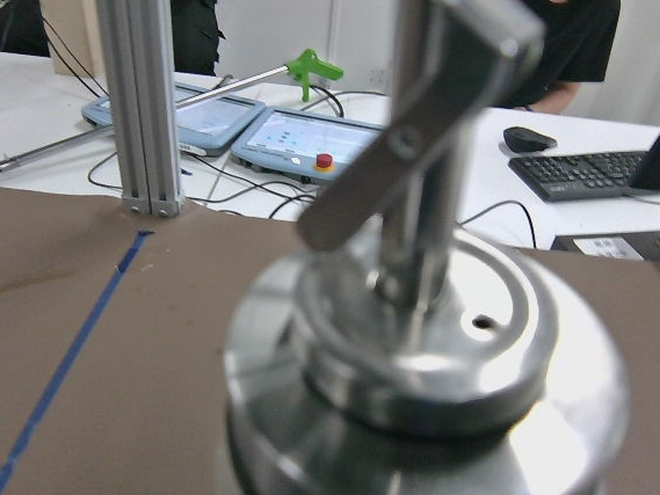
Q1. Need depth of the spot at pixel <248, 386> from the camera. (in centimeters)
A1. ~13.9 centimeters.

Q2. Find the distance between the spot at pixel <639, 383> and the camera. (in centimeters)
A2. ~50.6 centimeters.

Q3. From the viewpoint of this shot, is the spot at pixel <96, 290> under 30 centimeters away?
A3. No.

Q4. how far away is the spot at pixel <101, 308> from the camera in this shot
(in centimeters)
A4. ~51.8 centimeters.

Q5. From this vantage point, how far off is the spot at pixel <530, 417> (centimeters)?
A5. ~12.9 centimeters.

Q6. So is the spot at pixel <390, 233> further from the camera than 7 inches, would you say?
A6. No.

